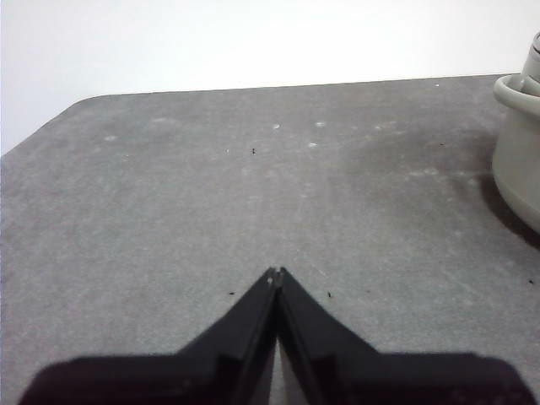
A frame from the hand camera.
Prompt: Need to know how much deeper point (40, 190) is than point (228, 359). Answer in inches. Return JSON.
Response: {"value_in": 14.5}

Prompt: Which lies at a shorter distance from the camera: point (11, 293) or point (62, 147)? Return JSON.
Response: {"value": "point (11, 293)"}

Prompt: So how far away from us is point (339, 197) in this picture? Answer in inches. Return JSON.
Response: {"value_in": 15.2}

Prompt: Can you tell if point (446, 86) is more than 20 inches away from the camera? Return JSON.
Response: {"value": true}

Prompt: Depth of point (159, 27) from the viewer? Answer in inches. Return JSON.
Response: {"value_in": 25.9}

